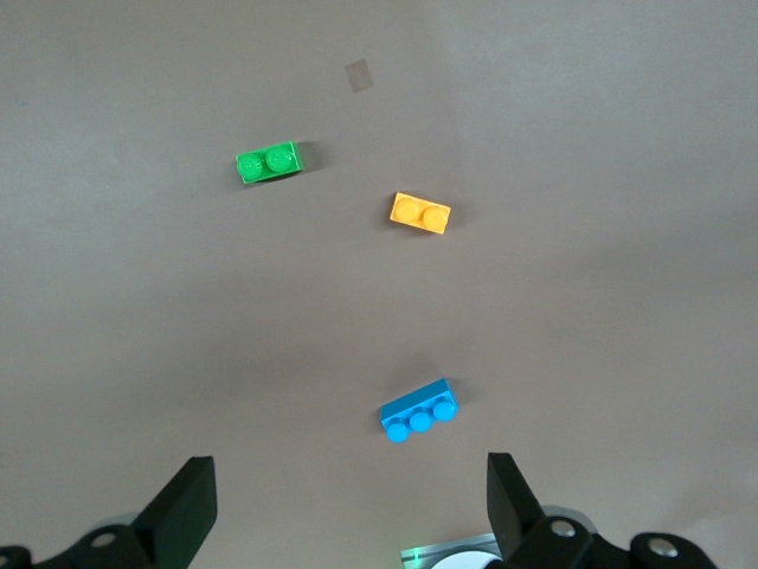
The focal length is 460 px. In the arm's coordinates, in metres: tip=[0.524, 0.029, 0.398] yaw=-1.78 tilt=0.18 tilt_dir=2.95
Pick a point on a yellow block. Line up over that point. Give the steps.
Yellow block: at (422, 213)
Going straight down, the gripper lands at: (372, 251)
Offset right in the picture ≈ 0.056 m
Offset up in the picture ≈ 0.048 m
Picture right, in the arm's axes = (cos(yaw), sin(yaw)) = (cos(-1.78), sin(-1.78)) = (-0.208, -0.978)
Picture up, in the arm's axes = (-sin(yaw), cos(yaw)) = (0.978, -0.208)
Move = offset right × picture right + offset up × picture up = 0.056 × (-0.208, -0.978) + 0.048 × (0.978, -0.208) = (0.035, -0.065) m
Target = tip + move = (0.524, 0.029) + (0.035, -0.065) = (0.559, -0.036) m
Length of the move = √(0.035² + (-0.065)²) = 0.074 m
Already lined up (within 0.02 m)? 0.074 ≥ 0.02, so no
